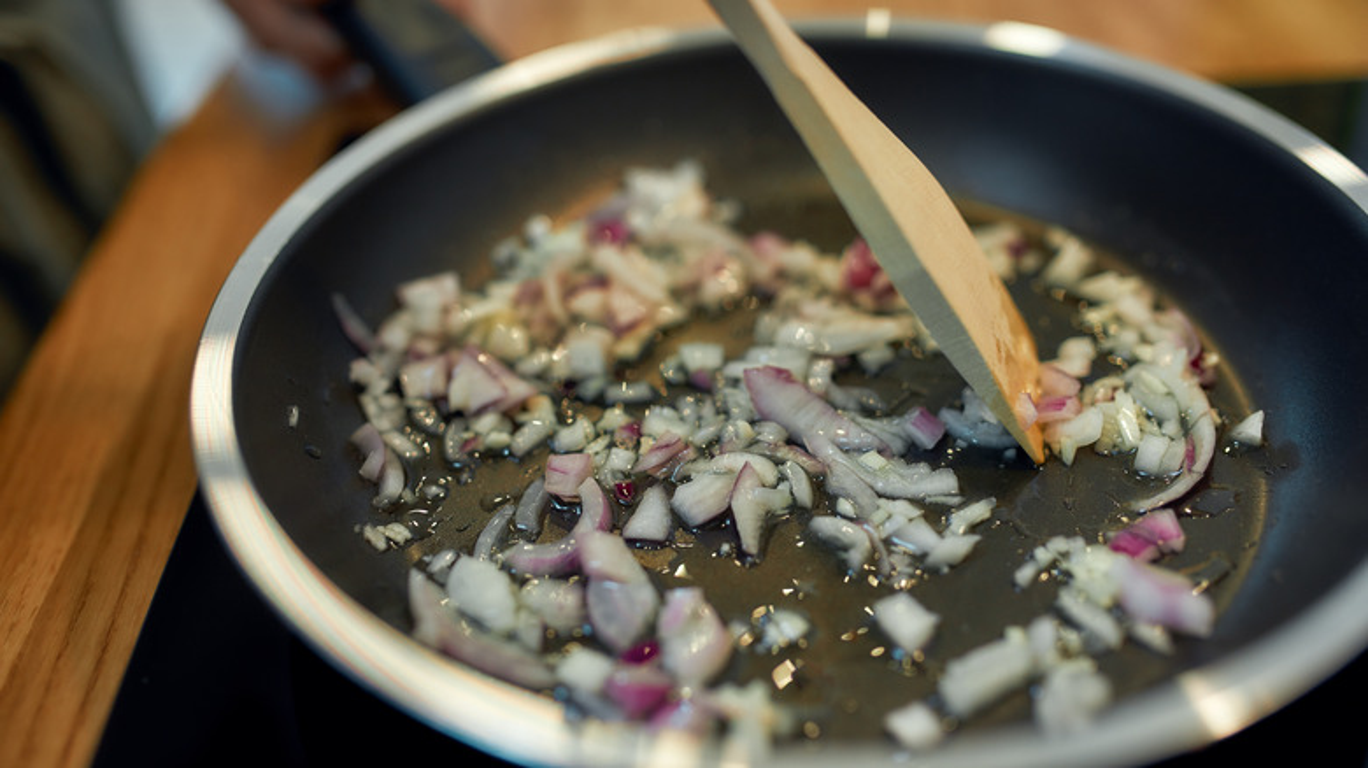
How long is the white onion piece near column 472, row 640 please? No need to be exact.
0.03 m
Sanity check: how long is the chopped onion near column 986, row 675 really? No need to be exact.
0.02 m
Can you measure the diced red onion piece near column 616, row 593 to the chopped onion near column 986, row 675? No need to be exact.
0.08 m
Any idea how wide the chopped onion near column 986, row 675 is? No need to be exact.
0.01 m
